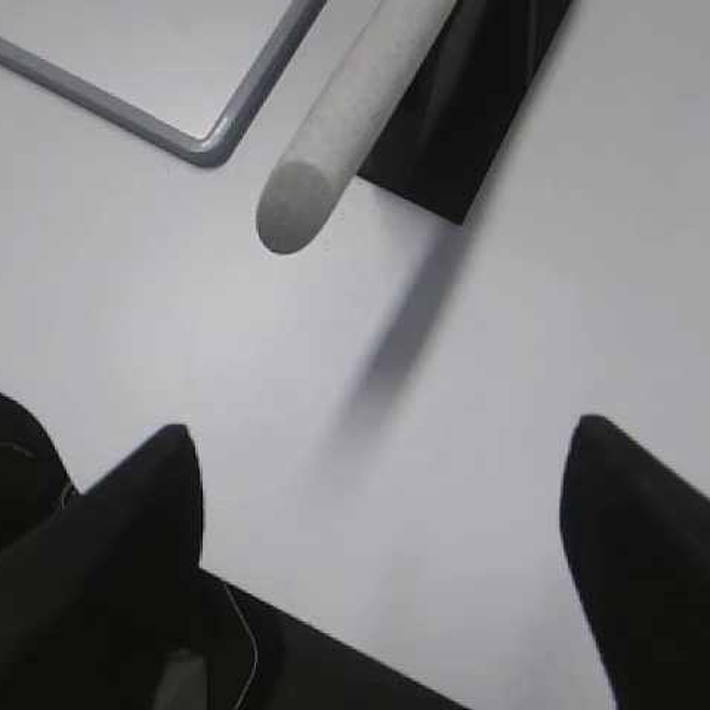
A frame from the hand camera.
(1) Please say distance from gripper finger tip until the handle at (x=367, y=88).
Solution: Looks like 0.106 m.
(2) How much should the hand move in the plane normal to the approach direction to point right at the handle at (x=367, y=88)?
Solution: You'd move 0.003 m left and 0.052 m up.
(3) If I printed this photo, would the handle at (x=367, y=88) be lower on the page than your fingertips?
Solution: No.
